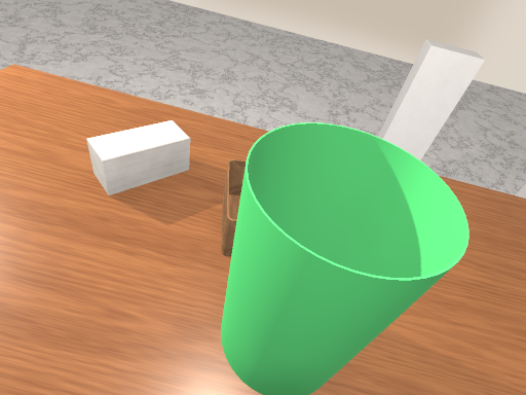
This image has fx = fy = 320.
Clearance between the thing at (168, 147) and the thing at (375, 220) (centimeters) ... 18.8 centimeters
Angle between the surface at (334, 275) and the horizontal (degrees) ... 89°
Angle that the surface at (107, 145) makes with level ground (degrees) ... 0°
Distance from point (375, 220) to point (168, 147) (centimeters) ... 26.7 centimeters
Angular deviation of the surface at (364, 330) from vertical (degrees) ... 2°
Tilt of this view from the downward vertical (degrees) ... 48°
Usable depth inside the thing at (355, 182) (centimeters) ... 18.5 centimeters
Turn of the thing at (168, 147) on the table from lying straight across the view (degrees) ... 40°
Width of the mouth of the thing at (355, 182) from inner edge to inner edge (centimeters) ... 12.3 centimeters
